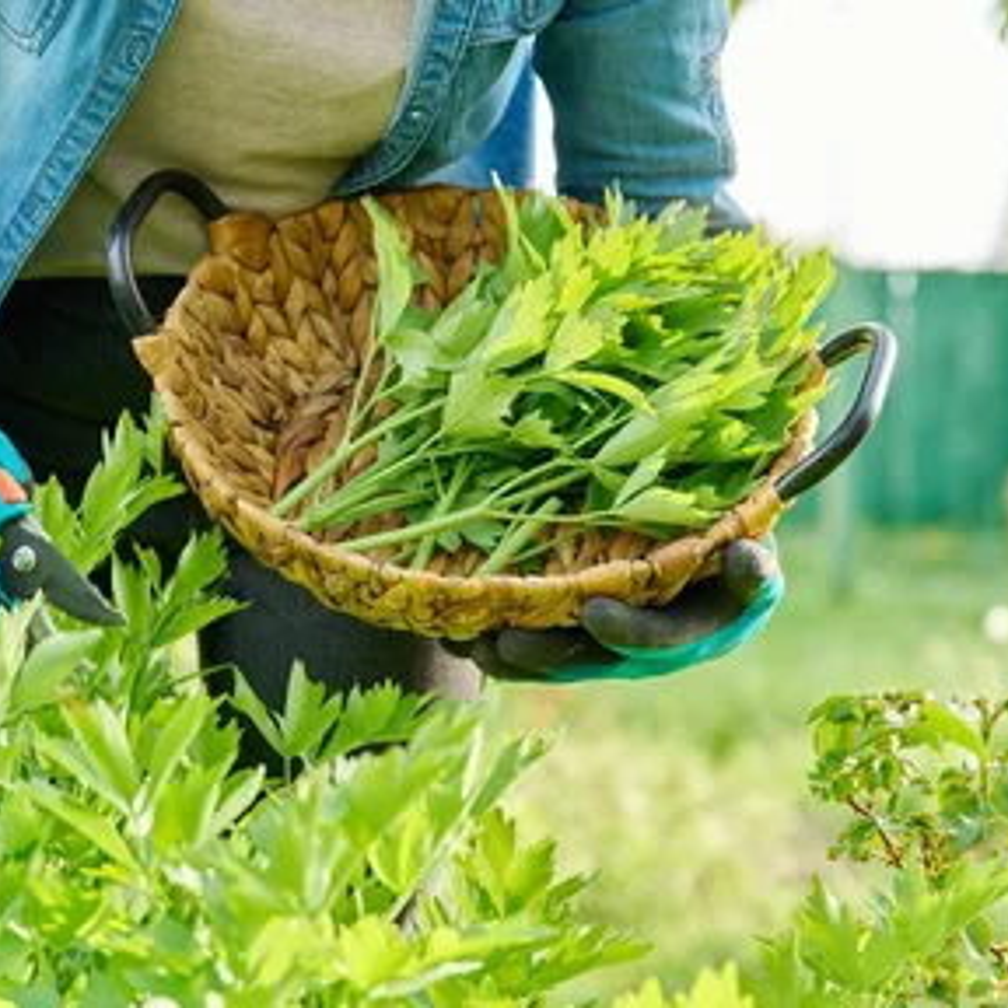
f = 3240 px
Query: How wide is the leafy herb bunch from the gripper's point of view?
Result: About 0.18 m across.
